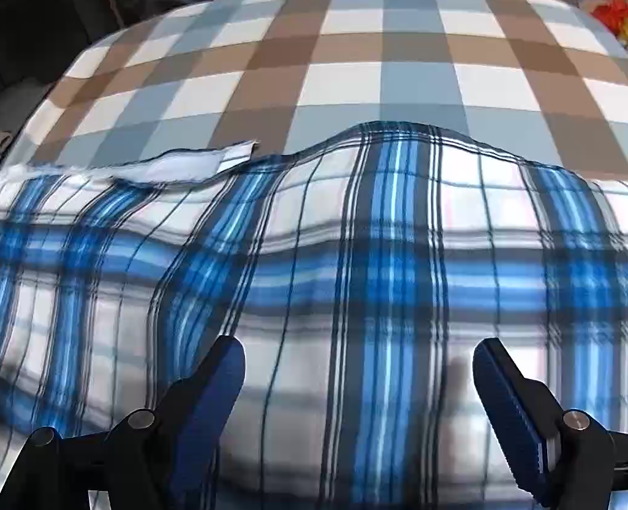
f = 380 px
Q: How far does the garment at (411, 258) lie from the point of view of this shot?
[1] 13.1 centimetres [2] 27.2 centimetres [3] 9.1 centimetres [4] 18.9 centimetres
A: 1
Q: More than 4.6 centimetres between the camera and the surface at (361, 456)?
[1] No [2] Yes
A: 2
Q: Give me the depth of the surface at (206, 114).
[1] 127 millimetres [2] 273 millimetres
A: 2
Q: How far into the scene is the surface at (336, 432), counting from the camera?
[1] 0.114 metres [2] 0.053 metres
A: 1
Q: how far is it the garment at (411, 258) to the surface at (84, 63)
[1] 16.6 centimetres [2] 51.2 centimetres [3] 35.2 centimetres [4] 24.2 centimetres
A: 2
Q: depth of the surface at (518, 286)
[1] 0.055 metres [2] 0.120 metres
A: 2
